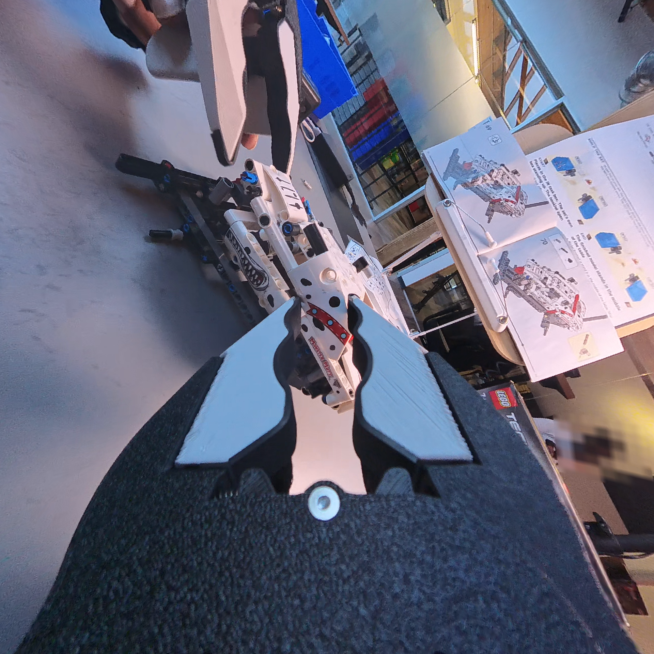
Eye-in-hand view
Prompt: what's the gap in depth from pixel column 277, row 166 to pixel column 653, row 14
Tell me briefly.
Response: Roughly 247.8 cm farther from the camera.

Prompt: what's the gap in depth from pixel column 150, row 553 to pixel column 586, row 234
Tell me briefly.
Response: Roughly 35.2 cm farther from the camera.

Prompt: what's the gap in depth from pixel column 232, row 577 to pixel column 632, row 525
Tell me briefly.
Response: Roughly 117.6 cm farther from the camera.

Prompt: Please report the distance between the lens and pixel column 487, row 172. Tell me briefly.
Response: Maybe 41.6 cm.

